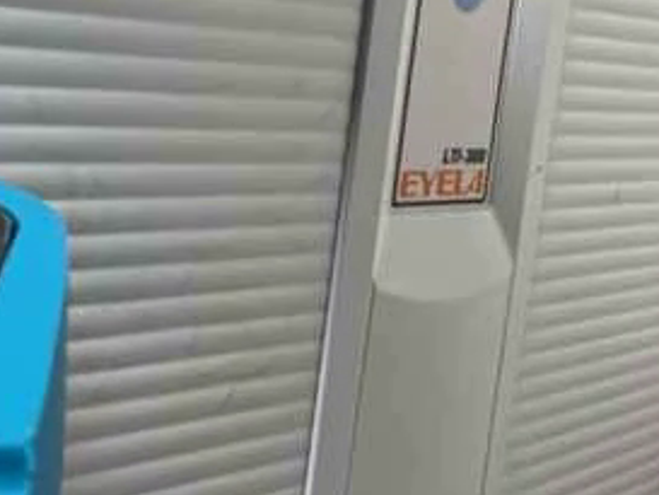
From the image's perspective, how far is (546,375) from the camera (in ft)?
1.126

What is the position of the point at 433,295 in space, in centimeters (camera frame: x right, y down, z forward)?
(2.6, 1.2, 29.0)

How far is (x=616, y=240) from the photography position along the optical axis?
35.7 centimetres

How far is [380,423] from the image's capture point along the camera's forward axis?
11.32 inches

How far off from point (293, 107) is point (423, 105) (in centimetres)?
4.7

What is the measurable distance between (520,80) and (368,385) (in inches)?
3.59

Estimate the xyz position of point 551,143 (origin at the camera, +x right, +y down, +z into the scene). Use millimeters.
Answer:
(61, -30, 317)

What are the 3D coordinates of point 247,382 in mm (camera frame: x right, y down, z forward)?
(-19, 31, 254)

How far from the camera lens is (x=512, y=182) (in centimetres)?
30.7

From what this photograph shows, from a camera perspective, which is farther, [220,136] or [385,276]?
[385,276]

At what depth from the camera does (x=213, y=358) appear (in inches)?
9.61

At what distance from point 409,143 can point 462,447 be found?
0.296 feet

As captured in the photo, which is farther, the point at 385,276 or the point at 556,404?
the point at 556,404

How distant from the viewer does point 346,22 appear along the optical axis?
0.814 ft

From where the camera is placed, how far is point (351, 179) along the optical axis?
25.9 cm

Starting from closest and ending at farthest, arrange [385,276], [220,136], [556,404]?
1. [220,136]
2. [385,276]
3. [556,404]

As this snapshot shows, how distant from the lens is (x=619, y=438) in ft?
1.269

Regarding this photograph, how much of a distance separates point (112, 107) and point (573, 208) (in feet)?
0.553

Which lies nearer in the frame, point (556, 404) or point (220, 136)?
point (220, 136)

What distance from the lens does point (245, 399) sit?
25.4cm

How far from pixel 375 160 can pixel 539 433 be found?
12.4 cm

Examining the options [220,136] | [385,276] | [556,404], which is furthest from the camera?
[556,404]

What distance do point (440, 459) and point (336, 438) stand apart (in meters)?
0.044
